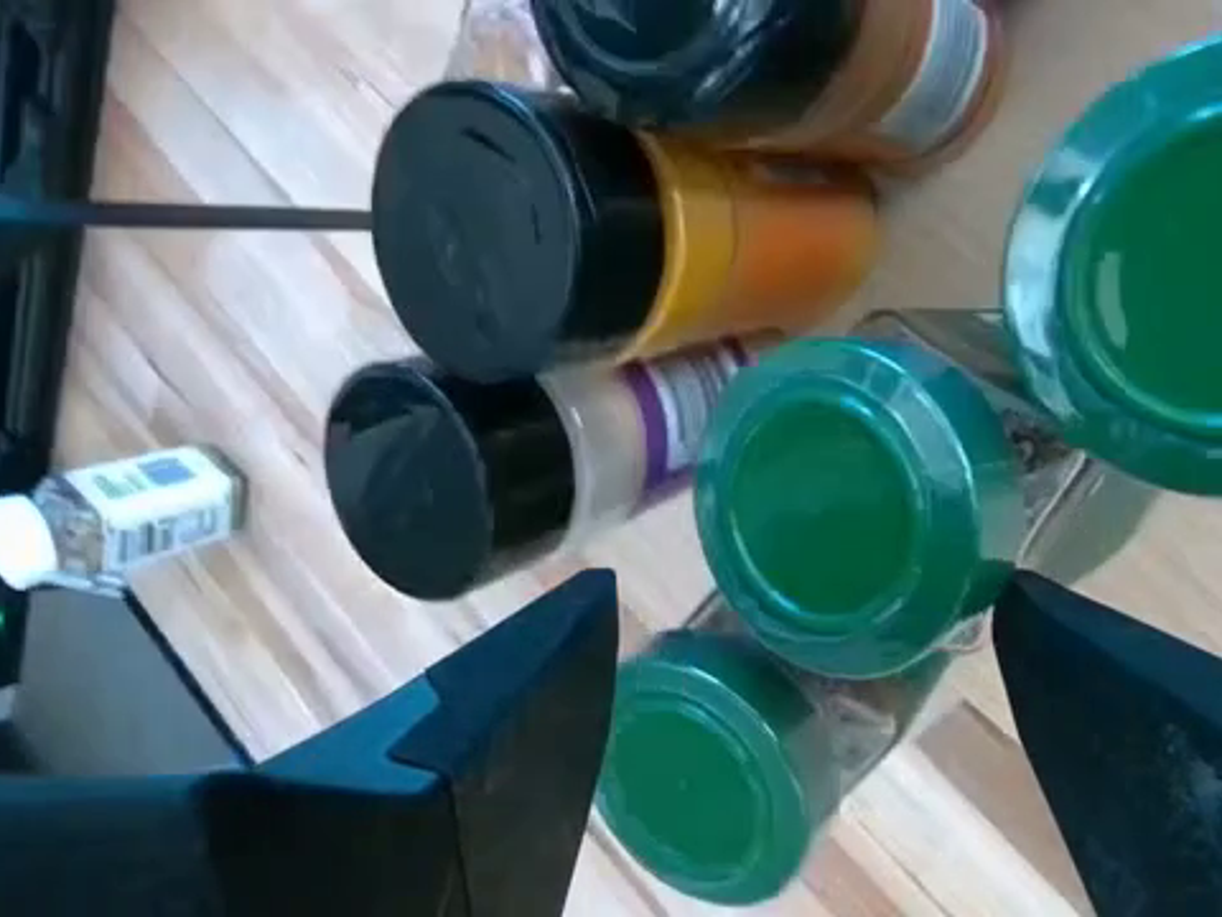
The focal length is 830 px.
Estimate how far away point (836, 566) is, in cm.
10.1
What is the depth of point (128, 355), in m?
0.503
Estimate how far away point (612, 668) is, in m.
0.100
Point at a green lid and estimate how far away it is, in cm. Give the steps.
Location: (851, 510)
Edges: (808, 672), (901, 346)
Size in the image = sqrt((901 - 808)**2 + (672 - 346)**2) = 339 px
Actual size ~ 4.2 cm
Distance = focal length * actual size / size in the image = 830 * 4.2 / 339 = 10.3 cm
